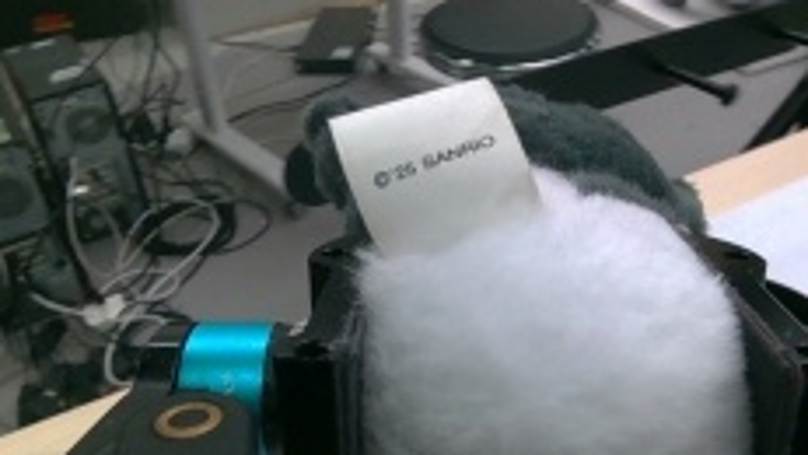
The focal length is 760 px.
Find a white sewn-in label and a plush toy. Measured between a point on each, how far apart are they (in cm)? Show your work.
White sewn-in label: at (435, 166), depth ≈ 9.2 cm
Plush toy: at (554, 400), depth ≈ 7.8 cm
Offset in the image plane ≈ 2.9 cm
Depth offset = 9.2 - 7.8 = 1.4 cm
Total distance = sqrt(offset in the image plane^2 + depth offset^2) = sqrt(2.9^2 + 1.4^2) = 3.2 cm
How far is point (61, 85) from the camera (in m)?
1.454
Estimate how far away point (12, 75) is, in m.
1.496
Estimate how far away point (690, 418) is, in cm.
7.9
